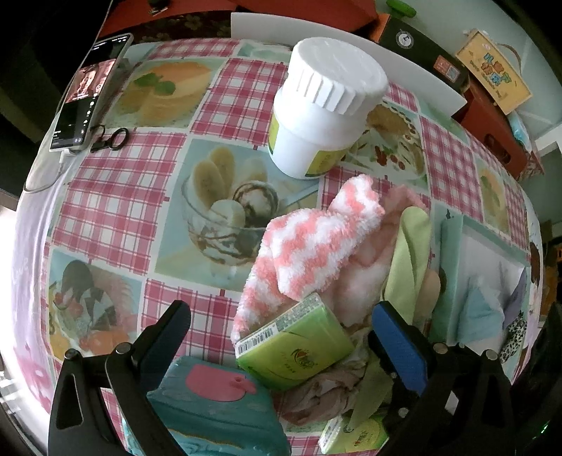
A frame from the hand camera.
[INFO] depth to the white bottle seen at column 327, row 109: 9 cm.
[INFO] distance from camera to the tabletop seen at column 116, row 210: 14 cm.
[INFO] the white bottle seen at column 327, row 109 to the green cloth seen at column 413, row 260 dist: 11 cm.
